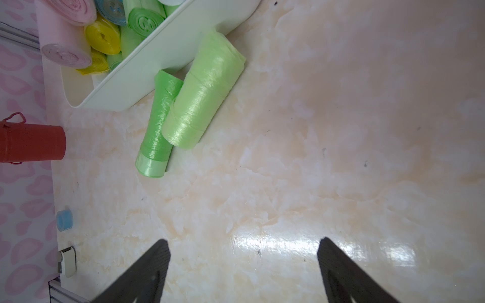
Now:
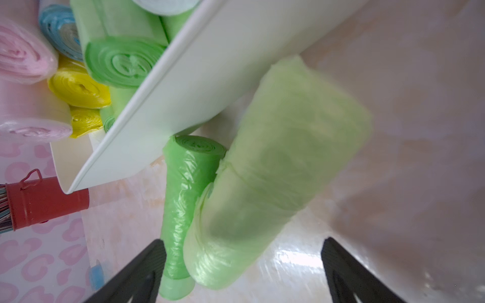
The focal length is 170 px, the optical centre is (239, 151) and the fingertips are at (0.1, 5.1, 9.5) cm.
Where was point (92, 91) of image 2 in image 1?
[108, 41]
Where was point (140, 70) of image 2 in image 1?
[150, 27]
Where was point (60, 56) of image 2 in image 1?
[97, 14]
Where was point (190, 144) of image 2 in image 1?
[170, 74]
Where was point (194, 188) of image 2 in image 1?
[170, 98]
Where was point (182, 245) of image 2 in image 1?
[161, 131]
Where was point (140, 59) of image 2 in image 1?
[152, 21]
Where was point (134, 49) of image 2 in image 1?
[150, 16]
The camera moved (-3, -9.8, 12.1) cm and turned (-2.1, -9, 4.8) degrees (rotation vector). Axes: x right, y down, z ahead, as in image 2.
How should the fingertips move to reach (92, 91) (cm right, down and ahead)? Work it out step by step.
In image 1: (108, 41)
Lens distortion: small
Without the rotation = (108, 41) rotated by (2.1, 9, -4.8) degrees = (136, 53)
Shift in x = 136 - 92 = 44 px
Pixels from centre = 136 - 239 = -103 px
Depth = (focal length * move right - pixels from centre * move ahead) / shift = (170 * (-3) - (-103) * 12.1) / 44 = (-510 - (-1246.3)) / 44 = 736.3 / 44 = 16.7 cm
Right of the camera: about -14.5 cm
Down from the camera: about -5.6 cm
Offset = (right, down, depth) - fingertips = (-14.5, -5.6, 16.7) - (0.1, 5.1, 9.5) = (-14.6, -10.7, 7.2) cm
Would closing now pinch that exact spot? no
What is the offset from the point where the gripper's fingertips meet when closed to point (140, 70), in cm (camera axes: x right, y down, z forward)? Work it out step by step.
In image 1: (150, 27)
Lens distortion: small, but non-square pixels can throw off triangulation
Depth by eye: about 9.7 cm
Right of the camera: about -5.7 cm
Down from the camera: about -4.4 cm
Offset = (right, down, depth) - fingertips = (-5.7, -4.4, 9.7) - (0.1, 5.1, 9.5) = (-5.8, -9.5, 0.2) cm
Would closing now pinch that exact spot? no
